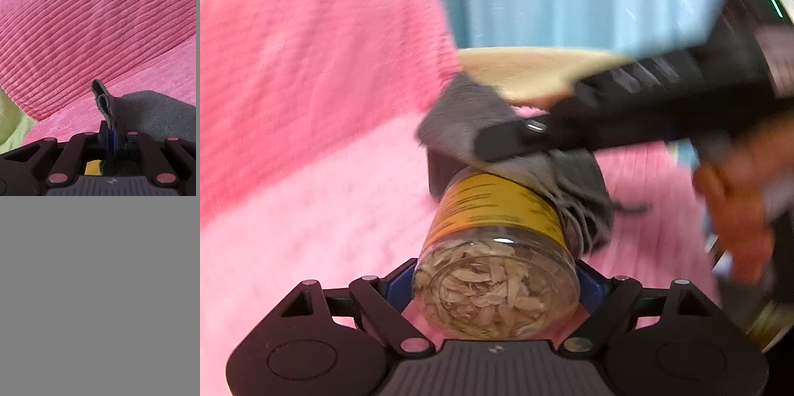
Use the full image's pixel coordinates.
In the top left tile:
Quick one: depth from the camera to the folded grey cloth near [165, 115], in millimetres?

134

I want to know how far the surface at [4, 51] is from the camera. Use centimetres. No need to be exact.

46

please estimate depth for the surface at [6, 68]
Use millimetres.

479

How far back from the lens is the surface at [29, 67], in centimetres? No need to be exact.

48

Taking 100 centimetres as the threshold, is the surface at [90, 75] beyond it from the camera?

No

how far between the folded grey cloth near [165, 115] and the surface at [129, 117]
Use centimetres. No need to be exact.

3

